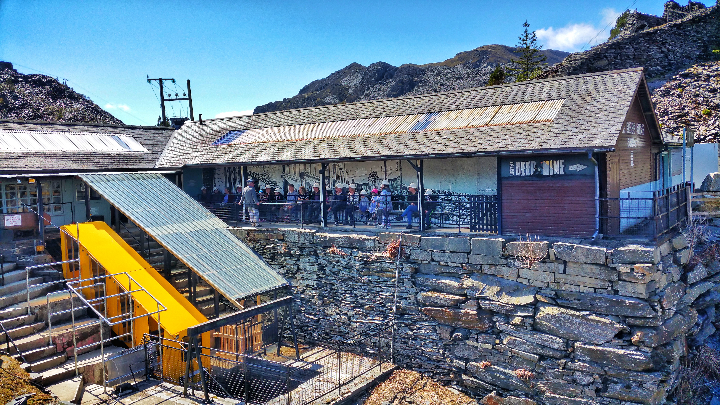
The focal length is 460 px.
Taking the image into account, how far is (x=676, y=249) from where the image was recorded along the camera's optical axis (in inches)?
435

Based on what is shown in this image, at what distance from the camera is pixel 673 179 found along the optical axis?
18750mm

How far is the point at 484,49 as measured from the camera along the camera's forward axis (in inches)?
2987

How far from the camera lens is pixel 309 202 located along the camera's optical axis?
15.6 meters

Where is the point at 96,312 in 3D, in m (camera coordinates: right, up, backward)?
(-5.71, -2.39, -9.92)

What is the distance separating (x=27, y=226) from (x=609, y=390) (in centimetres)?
1571

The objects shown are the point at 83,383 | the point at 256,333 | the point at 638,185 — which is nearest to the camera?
the point at 83,383

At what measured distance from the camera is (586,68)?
92.5ft

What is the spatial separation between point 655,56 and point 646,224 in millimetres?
22809

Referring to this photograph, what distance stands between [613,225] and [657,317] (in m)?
2.57

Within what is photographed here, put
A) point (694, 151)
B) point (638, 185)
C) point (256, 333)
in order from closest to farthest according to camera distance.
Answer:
1. point (256, 333)
2. point (638, 185)
3. point (694, 151)

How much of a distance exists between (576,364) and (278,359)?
7.09 m

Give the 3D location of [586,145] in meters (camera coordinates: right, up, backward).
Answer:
(5.11, 1.30, -10.34)

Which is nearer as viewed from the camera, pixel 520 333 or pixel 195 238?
pixel 520 333

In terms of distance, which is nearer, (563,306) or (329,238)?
(563,306)

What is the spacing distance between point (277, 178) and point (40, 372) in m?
9.87

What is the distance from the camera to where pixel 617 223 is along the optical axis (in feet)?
36.9

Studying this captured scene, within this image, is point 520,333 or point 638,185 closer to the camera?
point 520,333

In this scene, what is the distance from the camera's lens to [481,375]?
37.3ft

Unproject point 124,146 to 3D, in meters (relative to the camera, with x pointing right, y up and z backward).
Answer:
(-9.41, 2.23, -18.23)

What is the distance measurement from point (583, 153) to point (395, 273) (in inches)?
226

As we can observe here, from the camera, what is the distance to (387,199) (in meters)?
14.0

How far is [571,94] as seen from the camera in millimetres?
12938
